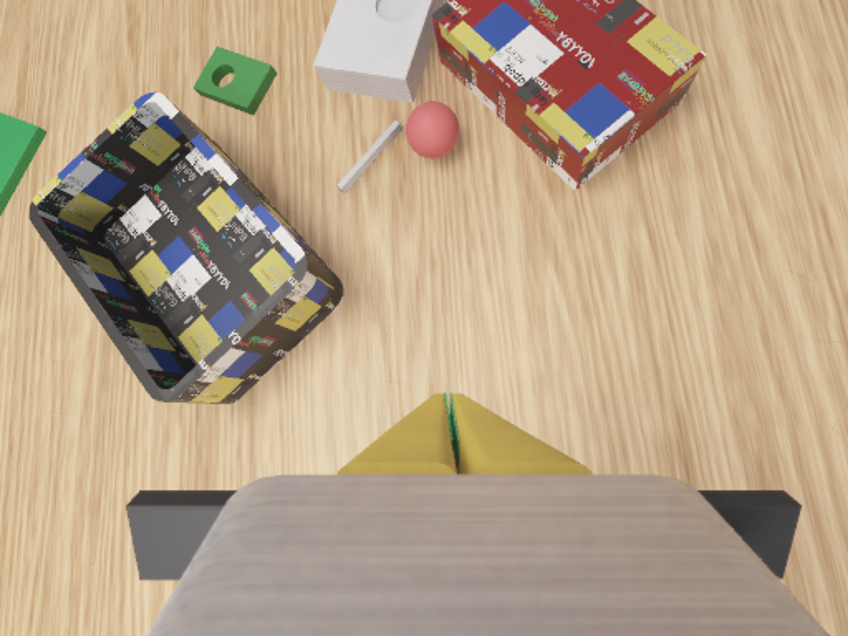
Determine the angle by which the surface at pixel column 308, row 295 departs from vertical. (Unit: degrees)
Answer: 0 degrees
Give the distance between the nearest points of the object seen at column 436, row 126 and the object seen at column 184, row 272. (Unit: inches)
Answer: 4.2in
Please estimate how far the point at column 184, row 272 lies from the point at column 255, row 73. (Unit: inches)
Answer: 7.1in
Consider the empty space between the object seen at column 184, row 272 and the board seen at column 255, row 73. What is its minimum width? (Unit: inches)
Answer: 1.4in
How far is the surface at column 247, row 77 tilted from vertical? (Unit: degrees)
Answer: 90 degrees
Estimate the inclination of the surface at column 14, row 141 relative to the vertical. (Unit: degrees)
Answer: 90 degrees
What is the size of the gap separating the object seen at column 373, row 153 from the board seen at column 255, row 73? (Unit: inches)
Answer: 4.3in
